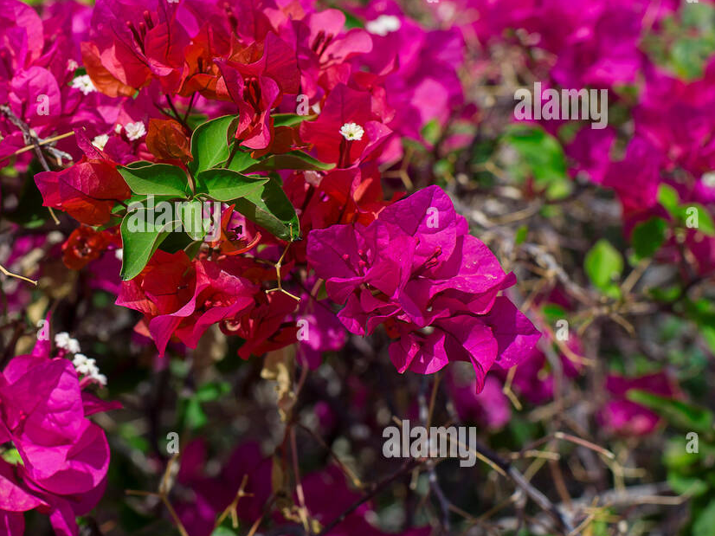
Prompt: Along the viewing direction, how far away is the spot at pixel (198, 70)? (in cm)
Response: 63.6

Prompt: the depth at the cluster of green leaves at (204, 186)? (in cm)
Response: 59.5

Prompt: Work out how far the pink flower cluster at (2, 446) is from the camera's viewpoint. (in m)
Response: 0.614

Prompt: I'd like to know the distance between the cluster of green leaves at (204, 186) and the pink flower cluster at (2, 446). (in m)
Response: 0.158

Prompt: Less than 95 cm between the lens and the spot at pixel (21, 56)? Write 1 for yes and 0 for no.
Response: 1

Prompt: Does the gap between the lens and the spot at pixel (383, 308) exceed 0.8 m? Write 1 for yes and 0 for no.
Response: 0

